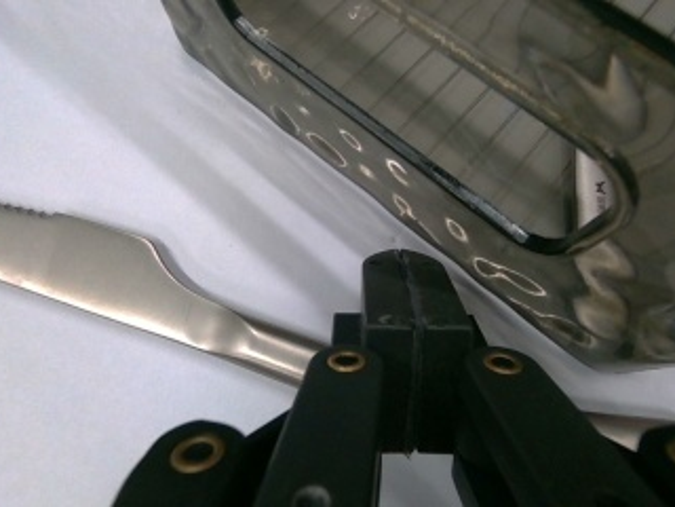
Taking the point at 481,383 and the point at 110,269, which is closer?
the point at 481,383

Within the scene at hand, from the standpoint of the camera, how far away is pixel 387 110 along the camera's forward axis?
0.417 ft

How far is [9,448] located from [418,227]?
10.2 centimetres

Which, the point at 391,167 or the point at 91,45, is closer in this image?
the point at 391,167

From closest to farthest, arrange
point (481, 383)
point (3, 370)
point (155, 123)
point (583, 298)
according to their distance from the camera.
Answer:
1. point (481, 383)
2. point (583, 298)
3. point (3, 370)
4. point (155, 123)

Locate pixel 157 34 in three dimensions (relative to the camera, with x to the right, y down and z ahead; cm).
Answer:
(-5.2, -6.4, 13.4)

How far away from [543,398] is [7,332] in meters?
0.114

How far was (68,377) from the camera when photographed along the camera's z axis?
0.342ft

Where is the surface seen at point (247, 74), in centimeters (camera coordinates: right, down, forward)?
(-2.2, -4.4, 11.2)

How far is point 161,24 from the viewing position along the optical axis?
136 millimetres

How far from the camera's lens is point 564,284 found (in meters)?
0.084

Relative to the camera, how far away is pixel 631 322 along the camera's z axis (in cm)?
7.9

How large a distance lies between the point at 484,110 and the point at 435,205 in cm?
4.9

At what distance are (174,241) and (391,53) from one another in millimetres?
81

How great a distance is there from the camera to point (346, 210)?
117mm

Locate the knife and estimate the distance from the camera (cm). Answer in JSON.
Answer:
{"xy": [85, 263], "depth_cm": 11.2}

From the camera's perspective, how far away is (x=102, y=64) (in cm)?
13.1

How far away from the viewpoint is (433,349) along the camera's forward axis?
7.2 cm
